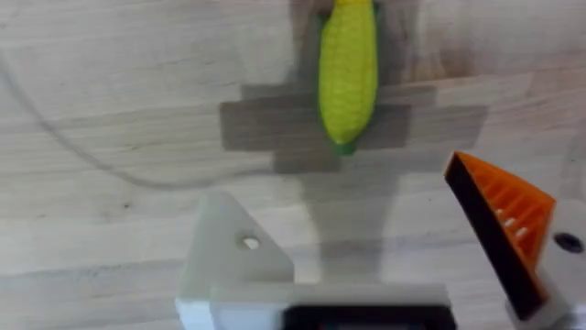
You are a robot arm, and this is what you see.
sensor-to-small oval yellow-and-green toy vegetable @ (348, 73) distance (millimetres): 183
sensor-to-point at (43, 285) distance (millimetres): 280
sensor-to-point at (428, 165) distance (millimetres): 240
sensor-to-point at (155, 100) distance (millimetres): 213
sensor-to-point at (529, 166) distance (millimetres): 243
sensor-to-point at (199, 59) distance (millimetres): 203
